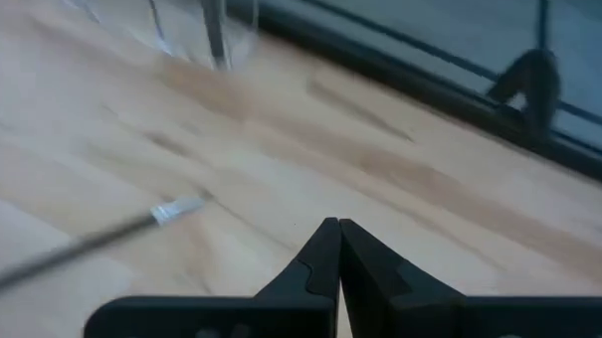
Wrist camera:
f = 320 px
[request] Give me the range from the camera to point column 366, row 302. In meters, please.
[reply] 0.072 meters
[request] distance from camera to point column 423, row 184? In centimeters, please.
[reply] 24.5 centimeters
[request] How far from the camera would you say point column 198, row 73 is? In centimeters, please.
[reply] 27.0 centimeters
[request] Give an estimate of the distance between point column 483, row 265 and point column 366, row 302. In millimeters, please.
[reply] 186 millimeters
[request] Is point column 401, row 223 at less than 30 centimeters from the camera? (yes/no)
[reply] yes
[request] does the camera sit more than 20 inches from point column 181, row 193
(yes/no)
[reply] no
